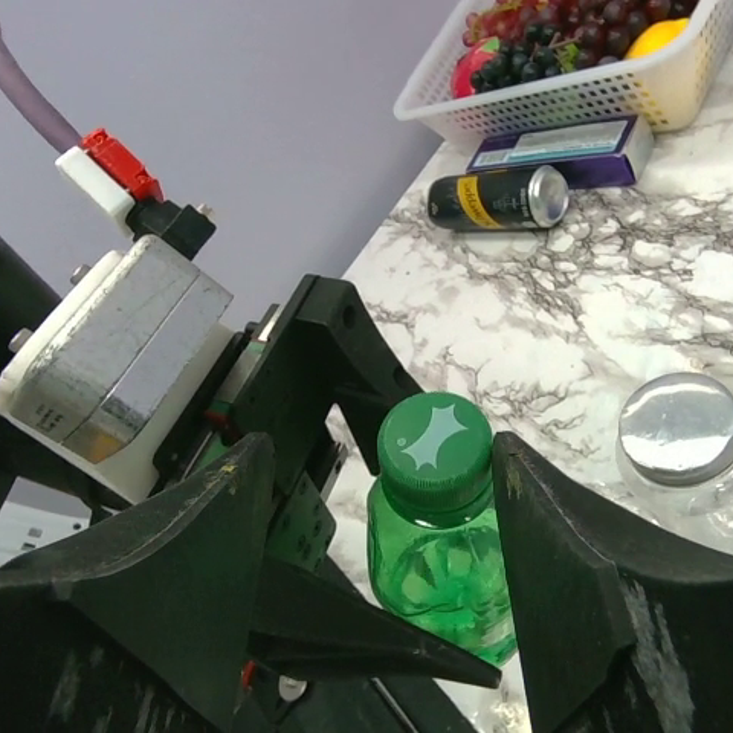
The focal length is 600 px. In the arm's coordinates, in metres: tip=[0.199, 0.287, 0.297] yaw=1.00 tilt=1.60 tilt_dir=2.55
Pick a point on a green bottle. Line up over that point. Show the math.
Green bottle: pixel (434, 538)
Where the gripper would land: (699, 686)
Error right in the image ~ -0.009 m
Error up in the image ~ -0.007 m (measured in the arm's xy plane; from this camera angle, the point appears above the landing spot)
Image right, in the arm's axes = (cos(yaw), sin(yaw)) = (cos(1.00), sin(1.00)) = (0.540, 0.841)
Image up, in the arm's axes = (-sin(yaw), cos(yaw)) = (-0.841, 0.540)
Move = error right * image right + error up * image up = -0.009 * (0.540, 0.841) + (-0.007) * (-0.841, 0.540) = (0.001, -0.011) m
New position = tip + move = (0.199, 0.287) + (0.001, -0.011) = (0.200, 0.276) m
Length of the move = sqrt(0.001**2 + (-0.011)**2) = 0.011 m
Lined up before moving (within 0.02 m)? 0.011 < 0.02, so yes
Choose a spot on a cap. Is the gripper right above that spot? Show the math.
Cap: pixel (681, 423)
Where the gripper would land: (699, 686)
Error right in the image ~ 0.052 m (measured in the arm's xy plane; from this camera angle, the point appears left of the landing spot)
Error up in the image ~ 0.074 m
Image right, in the arm's axes = (cos(yaw), sin(yaw)) = (cos(1.00), sin(1.00)) = (0.540, 0.841)
Image up, in the arm's axes = (-sin(yaw), cos(yaw)) = (-0.841, 0.540)
Move = error right * image right + error up * image up = 0.052 * (0.540, 0.841) + 0.074 * (-0.841, 0.540) = (-0.034, 0.084) m
New position = tip + move = (0.199, 0.287) + (-0.034, 0.084) = (0.165, 0.371) m
Length of the move = sqrt((-0.034)**2 + 0.084**2) = 0.091 m
Lined up (within 0.02 m)? 0.091 >= 0.02, so no
